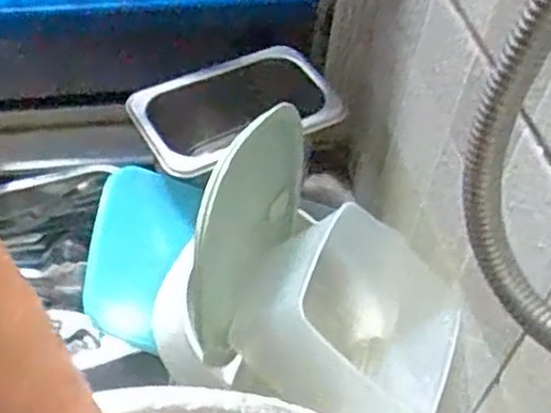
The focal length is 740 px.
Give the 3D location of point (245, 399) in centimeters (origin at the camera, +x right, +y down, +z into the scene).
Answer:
(-1.9, 11.8, 46.1)

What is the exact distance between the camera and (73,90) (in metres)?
0.771

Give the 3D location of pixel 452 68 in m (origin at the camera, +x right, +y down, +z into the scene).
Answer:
(0.120, -0.095, 0.523)

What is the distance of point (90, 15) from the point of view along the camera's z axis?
2.276 ft

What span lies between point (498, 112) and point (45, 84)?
23.80 inches

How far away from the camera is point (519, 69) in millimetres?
258

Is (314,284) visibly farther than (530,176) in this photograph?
Yes

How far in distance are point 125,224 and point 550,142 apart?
0.319 m

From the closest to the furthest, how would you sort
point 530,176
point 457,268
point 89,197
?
point 530,176
point 457,268
point 89,197

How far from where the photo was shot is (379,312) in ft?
1.941

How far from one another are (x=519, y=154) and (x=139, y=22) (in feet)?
1.341

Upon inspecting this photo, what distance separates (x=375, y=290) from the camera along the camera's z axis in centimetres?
58.8

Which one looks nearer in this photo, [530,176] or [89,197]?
[530,176]

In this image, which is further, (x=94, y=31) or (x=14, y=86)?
(x=14, y=86)

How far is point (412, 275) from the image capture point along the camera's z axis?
1.878ft

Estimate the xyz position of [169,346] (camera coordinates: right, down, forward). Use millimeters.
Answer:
(-78, 103, 543)

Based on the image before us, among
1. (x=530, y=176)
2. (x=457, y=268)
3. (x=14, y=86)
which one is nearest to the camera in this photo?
(x=530, y=176)

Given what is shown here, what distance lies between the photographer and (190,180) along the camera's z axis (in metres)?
0.586

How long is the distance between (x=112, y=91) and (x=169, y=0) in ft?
0.419

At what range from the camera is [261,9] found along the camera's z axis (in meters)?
0.733

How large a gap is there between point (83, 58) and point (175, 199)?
232mm

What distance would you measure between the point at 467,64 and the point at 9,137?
0.473 meters

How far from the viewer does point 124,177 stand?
59.7 cm
